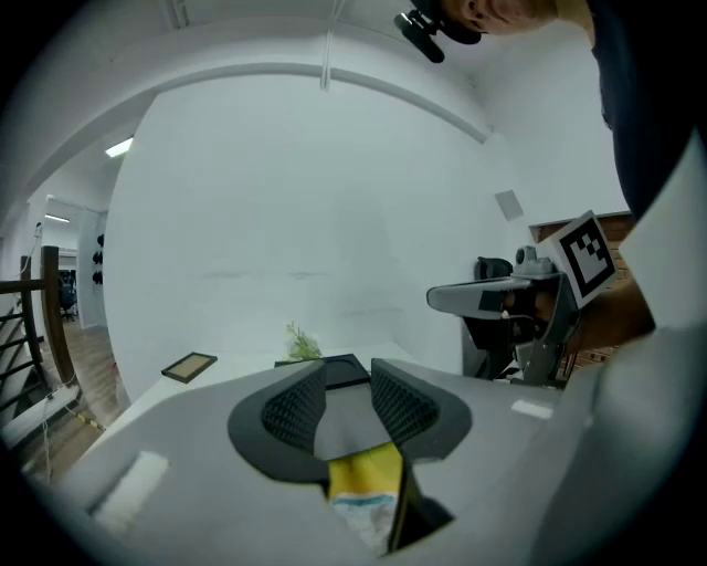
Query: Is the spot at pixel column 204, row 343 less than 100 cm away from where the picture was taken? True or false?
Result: true
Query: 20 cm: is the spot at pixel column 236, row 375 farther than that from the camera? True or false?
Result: true
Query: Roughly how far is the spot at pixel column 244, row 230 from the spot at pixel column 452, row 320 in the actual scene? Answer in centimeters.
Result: ~105.3 cm
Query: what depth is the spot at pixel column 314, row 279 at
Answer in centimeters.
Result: ~60.6 cm
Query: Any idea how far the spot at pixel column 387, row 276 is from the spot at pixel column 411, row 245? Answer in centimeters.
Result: ~18.8 cm
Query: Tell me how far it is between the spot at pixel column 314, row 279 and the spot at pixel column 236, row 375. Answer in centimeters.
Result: ~41.2 cm
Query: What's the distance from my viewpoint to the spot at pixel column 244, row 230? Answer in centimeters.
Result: ~52.2 cm
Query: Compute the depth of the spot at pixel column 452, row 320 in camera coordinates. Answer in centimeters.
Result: ~81.4 cm
